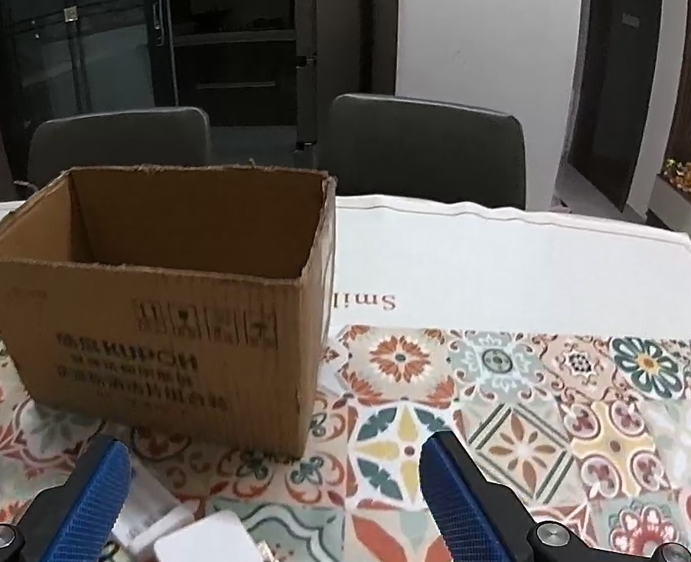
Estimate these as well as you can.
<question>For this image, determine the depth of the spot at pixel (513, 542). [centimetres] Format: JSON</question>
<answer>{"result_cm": 7.3}</answer>
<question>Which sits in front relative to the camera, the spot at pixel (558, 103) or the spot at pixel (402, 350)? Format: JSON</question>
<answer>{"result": "spot at pixel (402, 350)"}</answer>
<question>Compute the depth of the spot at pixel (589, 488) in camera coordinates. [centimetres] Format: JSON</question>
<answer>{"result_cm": 29.5}</answer>
